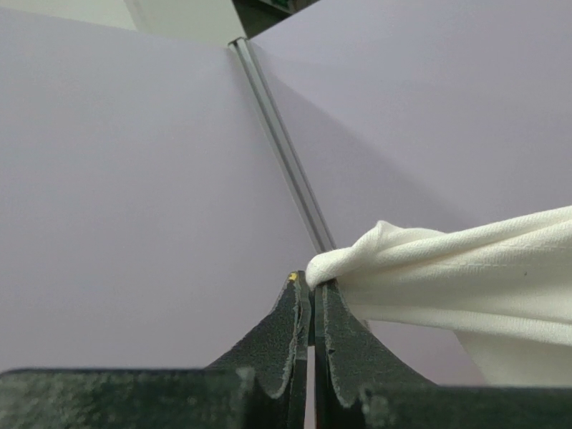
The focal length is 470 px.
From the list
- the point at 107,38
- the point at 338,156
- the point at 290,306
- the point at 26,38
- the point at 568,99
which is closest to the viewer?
the point at 290,306

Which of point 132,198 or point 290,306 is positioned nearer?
point 290,306

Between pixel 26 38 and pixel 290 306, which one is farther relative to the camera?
pixel 26 38

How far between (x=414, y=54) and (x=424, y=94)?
2.58 inches

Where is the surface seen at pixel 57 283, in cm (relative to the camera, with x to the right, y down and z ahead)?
(-19.2, 5.9, 40.1)

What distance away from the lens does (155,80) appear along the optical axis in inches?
24.22

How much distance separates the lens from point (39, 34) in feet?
1.576

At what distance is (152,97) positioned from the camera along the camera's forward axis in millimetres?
598

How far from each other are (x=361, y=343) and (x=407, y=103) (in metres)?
0.733

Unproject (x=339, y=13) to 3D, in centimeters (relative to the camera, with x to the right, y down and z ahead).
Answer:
(9.0, -33.1, 76.9)

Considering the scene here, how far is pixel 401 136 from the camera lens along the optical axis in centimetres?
77.9

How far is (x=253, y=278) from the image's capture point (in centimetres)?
65.2

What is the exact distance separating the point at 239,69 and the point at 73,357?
58.4 cm

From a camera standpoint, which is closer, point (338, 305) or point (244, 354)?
point (244, 354)

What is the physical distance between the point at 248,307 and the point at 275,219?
0.187 meters

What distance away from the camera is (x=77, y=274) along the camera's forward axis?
420 millimetres

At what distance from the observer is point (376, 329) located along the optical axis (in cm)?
89.3

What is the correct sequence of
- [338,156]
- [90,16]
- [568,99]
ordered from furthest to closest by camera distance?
[90,16]
[338,156]
[568,99]

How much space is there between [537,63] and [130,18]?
2.697 ft

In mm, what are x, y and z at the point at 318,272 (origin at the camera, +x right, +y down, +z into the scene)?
(10, 17, 139)

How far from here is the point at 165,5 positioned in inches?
44.46

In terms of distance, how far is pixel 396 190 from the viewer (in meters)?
0.803

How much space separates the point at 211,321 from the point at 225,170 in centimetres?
23.7
